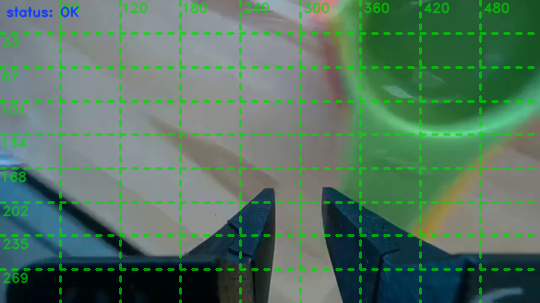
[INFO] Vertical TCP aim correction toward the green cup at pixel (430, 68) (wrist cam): Up.
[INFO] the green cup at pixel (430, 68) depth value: 5.6 inches.
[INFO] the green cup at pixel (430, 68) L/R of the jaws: Right.
